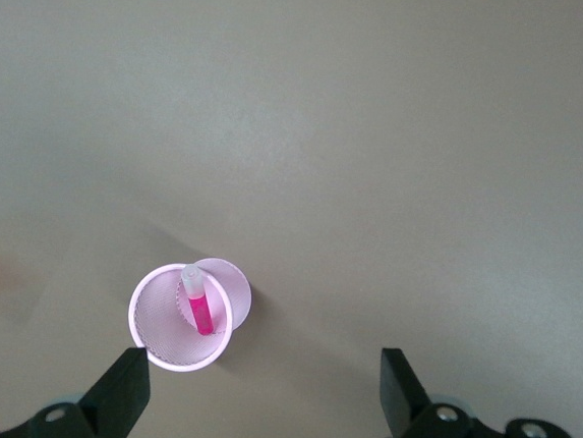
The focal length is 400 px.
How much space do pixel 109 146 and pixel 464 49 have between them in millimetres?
386

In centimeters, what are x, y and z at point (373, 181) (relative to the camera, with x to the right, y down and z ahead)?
(8.4, -3.8, 40.3)

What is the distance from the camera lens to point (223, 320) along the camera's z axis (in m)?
0.410

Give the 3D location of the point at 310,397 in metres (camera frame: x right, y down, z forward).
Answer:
(0.020, 0.187, 0.409)

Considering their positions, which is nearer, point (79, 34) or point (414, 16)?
point (414, 16)

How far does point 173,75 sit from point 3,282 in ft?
0.999

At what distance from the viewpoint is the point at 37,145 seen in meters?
0.440

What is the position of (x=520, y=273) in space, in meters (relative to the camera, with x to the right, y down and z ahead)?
(0.227, 0.054, 0.388)

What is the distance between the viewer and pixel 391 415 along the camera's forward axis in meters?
0.133

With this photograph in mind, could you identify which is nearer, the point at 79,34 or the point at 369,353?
the point at 369,353

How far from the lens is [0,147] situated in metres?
0.445

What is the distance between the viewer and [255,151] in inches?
16.35

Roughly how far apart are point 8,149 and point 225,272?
0.959 ft

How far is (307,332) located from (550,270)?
9.80 inches

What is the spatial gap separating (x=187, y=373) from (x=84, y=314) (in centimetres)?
13.3

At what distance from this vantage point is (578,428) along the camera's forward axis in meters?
0.383

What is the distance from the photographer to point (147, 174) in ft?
1.402

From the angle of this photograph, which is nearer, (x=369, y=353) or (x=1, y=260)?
(x=369, y=353)

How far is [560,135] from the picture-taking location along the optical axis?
38.5cm

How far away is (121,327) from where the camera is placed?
1.411 feet

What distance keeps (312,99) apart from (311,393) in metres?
0.306
